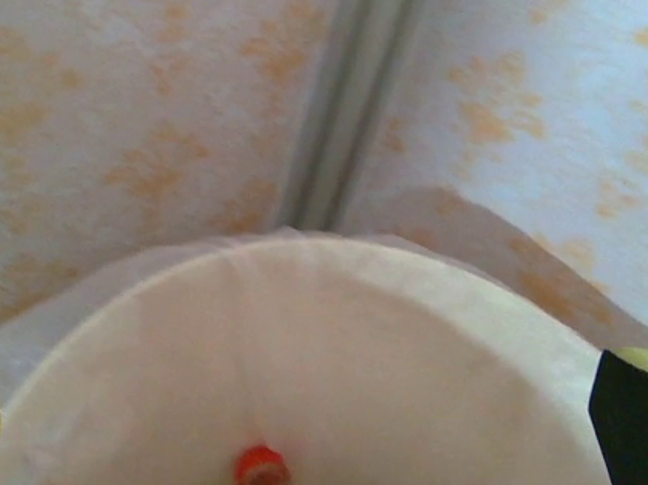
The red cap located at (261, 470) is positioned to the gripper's left.
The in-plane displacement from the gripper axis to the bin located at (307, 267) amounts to 0.7 cm to the right and 8.8 cm down.
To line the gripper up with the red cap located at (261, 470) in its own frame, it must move 23.6 cm down.
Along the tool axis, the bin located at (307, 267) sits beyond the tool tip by 15.0 cm.
